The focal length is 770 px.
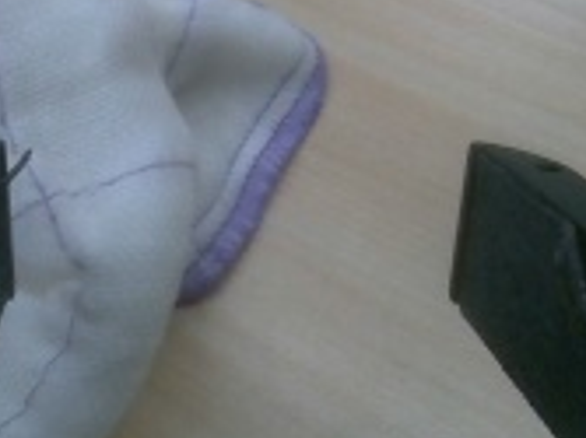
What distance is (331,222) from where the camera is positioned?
0.175 m

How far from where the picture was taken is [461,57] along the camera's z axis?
20.2cm

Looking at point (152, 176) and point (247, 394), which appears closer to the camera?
point (152, 176)

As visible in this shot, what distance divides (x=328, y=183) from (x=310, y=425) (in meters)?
0.055

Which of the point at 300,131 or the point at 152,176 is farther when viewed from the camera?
the point at 300,131

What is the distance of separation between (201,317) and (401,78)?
0.081 metres

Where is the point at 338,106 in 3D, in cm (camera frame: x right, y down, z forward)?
(1.1, -2.8, 19.2)

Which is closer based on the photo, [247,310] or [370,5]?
[247,310]

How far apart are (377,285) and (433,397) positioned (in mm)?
25

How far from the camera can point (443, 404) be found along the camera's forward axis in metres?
0.156

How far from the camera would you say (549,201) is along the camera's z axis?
89 mm

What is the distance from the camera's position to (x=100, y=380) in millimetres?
132

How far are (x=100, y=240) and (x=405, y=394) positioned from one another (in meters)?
0.068

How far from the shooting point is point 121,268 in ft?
0.419

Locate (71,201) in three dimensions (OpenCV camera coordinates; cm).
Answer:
(-3.9, -0.3, 13.0)

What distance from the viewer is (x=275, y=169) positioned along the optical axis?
0.587 ft

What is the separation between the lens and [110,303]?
128mm

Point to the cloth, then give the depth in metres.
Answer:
(36, 176), 0.132 metres
